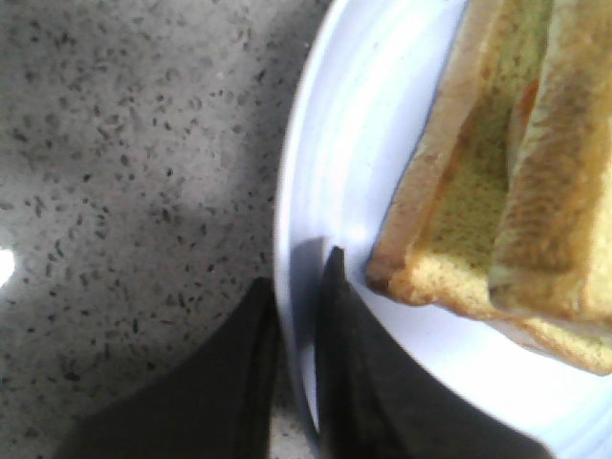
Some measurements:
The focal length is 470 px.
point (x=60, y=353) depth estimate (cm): 11
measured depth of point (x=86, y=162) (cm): 11
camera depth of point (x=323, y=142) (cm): 13
